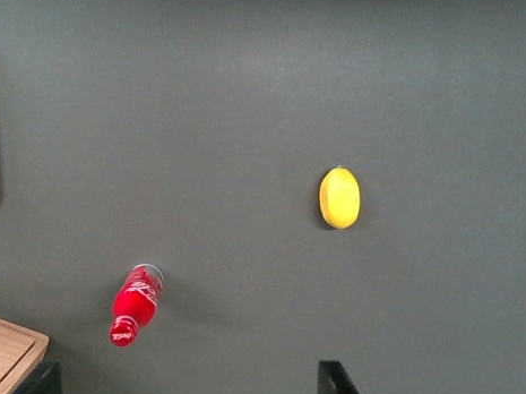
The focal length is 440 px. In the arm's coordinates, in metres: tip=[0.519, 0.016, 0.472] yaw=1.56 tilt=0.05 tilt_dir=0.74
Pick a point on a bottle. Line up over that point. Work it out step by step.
Bottle: at (135, 302)
Going straight down, the gripper lands at: (196, 202)
Error right in the image ~ -0.073 m
Error up in the image ~ -0.101 m
Image right, in the arm's axes = (cos(yaw), sin(yaw)) = (cos(1.56), sin(1.56)) = (0.011, 1.000)
Image up, in the arm's axes = (-sin(yaw), cos(yaw)) = (-1.000, 0.011)
Move = error right * image right + error up * image up = -0.073 * (0.011, 1.000) + (-0.101) * (-1.000, 0.011) = (0.100, -0.074) m
Goal = tip + move = (0.519, 0.016) + (0.100, -0.074) = (0.619, -0.058) m
Length of the move = sqrt(0.100**2 + (-0.074)**2) = 0.124 m
Already lined up (within 0.02 m)? 0.124 >= 0.02, so no
